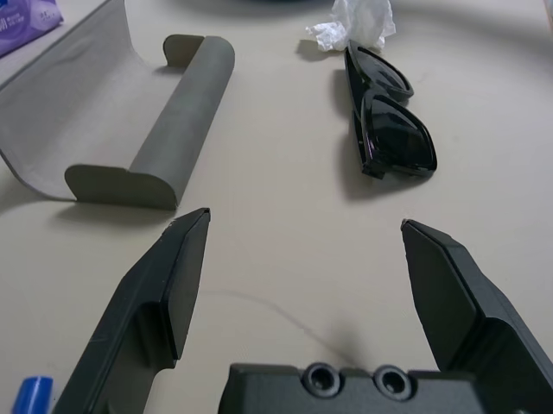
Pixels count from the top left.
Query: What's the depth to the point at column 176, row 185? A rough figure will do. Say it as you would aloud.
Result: Eighteen centimetres.
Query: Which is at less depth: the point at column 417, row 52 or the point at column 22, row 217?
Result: The point at column 22, row 217.
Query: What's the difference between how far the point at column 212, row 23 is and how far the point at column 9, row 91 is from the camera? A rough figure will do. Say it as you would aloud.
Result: Nineteen centimetres.
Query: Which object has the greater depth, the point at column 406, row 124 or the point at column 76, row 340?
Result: The point at column 406, row 124.
